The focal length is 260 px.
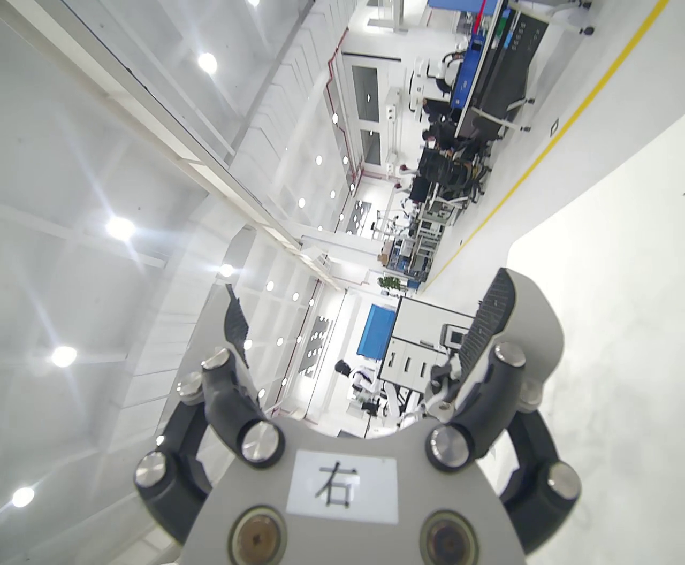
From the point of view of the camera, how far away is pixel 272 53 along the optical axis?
4807mm

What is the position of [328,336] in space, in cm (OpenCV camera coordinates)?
(-61.5, 191.9, 715.6)

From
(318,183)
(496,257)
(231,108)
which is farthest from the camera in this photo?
(318,183)

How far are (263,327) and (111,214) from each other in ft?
12.085

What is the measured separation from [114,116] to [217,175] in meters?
1.513

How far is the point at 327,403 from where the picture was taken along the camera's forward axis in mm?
6653

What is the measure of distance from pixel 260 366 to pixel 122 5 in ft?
21.903

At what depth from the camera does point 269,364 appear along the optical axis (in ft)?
21.522

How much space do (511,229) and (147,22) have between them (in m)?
5.120

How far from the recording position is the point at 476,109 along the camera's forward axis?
2.806 m

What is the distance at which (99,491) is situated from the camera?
13.089ft

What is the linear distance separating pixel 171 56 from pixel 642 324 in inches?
206.31

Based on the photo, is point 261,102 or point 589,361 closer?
point 589,361

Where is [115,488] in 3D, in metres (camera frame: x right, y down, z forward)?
(-4.485, 4.182, 4.219)

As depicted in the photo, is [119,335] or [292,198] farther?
[292,198]

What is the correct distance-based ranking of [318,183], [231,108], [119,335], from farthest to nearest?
1. [318,183]
2. [231,108]
3. [119,335]

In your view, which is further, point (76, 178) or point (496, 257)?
point (76, 178)

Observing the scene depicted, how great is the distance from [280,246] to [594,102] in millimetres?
5684

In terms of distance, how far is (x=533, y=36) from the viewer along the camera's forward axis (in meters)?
2.054

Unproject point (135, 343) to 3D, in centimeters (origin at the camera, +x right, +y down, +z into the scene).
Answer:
(-375.8, 132.5, 420.3)

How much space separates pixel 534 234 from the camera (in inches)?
20.85

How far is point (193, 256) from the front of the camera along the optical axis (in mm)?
4475

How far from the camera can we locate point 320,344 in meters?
7.139
